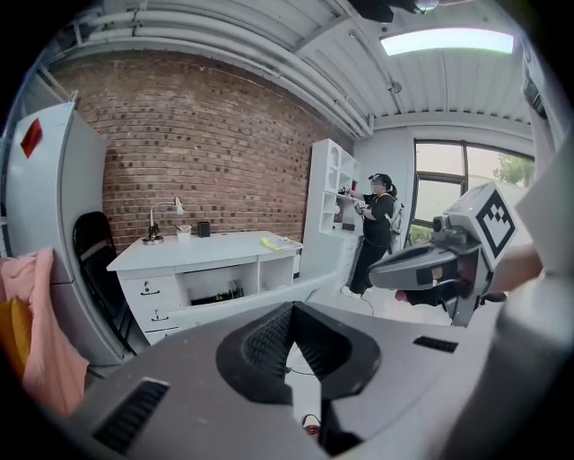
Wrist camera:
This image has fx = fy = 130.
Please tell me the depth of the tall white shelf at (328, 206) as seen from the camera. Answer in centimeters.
Depth: 172.0 cm.
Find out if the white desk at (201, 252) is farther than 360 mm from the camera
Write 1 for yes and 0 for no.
1
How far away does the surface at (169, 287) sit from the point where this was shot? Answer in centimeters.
Somewhere near 56.0 cm.
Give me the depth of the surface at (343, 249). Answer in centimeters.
Roughly 141.1 cm.
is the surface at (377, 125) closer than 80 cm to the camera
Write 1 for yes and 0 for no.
0
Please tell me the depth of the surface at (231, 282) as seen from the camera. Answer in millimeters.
About 1243 mm.
